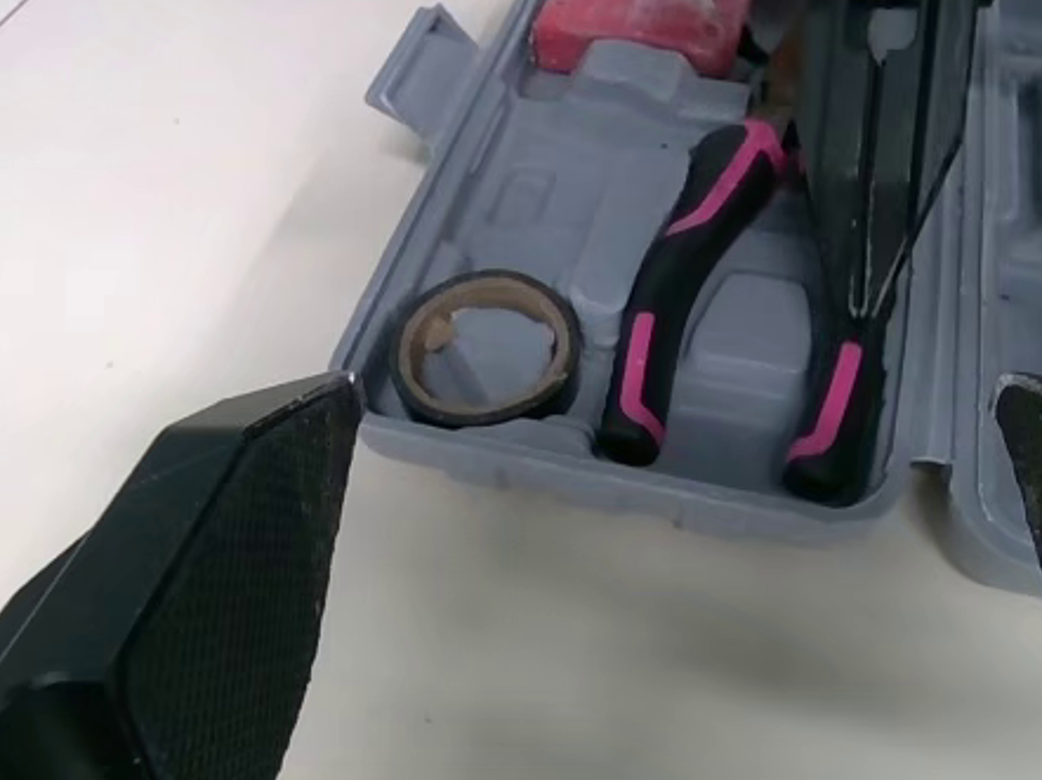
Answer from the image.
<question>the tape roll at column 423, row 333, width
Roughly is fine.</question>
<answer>4 cm</answer>
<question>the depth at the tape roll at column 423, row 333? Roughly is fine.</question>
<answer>21 cm</answer>
